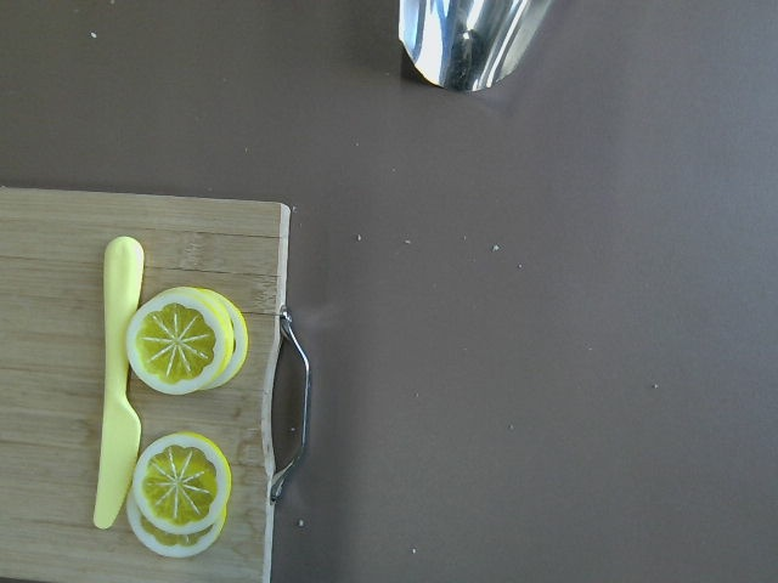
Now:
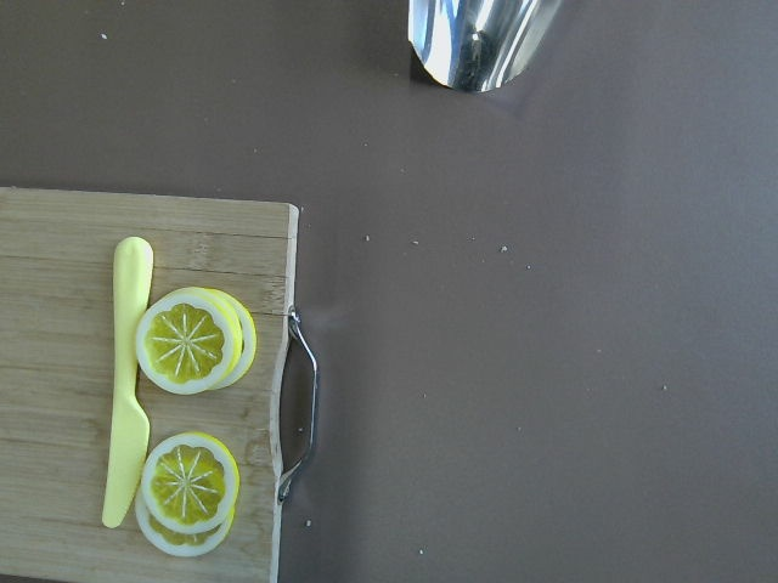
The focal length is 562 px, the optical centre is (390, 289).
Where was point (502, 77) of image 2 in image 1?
[493, 76]
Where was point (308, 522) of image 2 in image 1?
[300, 522]
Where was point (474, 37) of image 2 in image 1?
[465, 36]
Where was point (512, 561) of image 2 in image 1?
[504, 560]
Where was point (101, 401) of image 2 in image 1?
[92, 401]
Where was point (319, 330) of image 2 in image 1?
[311, 330]
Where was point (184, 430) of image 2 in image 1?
[175, 430]
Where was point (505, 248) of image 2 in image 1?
[496, 247]
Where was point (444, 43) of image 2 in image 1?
[435, 42]
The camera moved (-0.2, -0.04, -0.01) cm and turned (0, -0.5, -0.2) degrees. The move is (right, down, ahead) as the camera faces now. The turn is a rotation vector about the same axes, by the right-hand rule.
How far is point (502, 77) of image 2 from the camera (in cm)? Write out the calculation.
In image 1: (493, 76)
Lens distortion: small
Corrected for the turn = (493, 76) rotated by (0, 0.5, 0.2) degrees = (499, 76)
Shift in x = 499 − 502 = -3 px, too small to triangulate
Depth by eye ≈ 32.2 cm
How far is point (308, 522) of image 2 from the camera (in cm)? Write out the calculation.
In image 1: (300, 522)
Lens distortion: small
Corrected for the turn = (300, 522) rotated by (0, 0.5, 0.2) degrees = (304, 521)
Shift in x = 304 − 308 = -4 px, too small to triangulate
Depth by eye ≈ 34.3 cm
